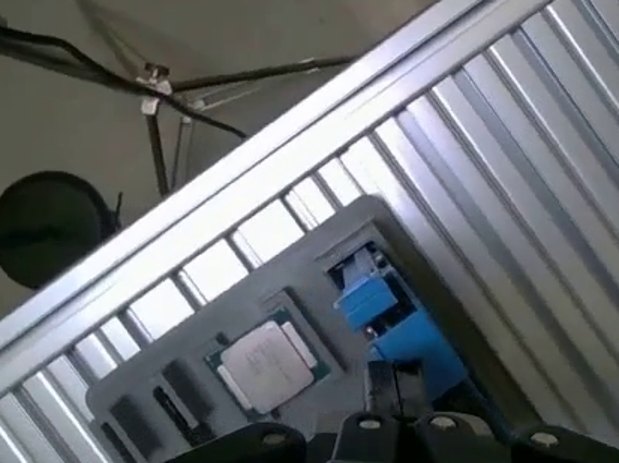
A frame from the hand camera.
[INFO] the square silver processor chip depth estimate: 32 cm
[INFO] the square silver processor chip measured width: 5 cm
